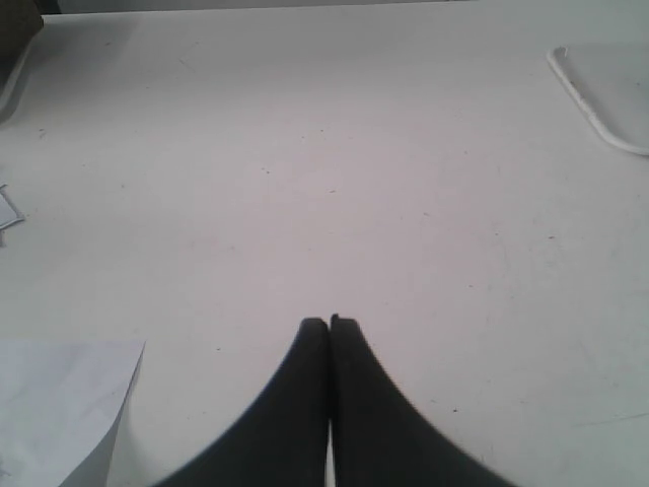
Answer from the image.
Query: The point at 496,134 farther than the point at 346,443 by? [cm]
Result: Roughly 35.0 cm.
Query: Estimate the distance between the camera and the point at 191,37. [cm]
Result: Roughly 58.2 cm.
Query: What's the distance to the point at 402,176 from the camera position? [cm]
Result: Roughly 38.0 cm.
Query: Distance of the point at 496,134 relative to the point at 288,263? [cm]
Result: Roughly 22.2 cm.
